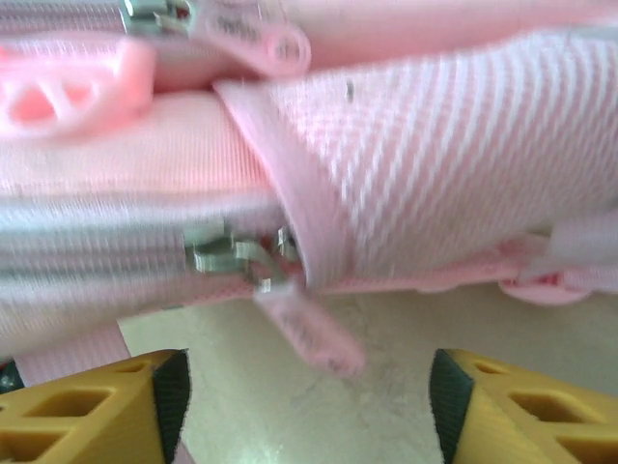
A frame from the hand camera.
1. How far is the spot at pixel (603, 369) from where the picture was taken (cm)?
16.0
2. How far is the spot at pixel (423, 351) from where the picture was taken (cm)?
20.3
3. How far is the spot at pixel (256, 440) from where the picture was taken (cm)?
23.0
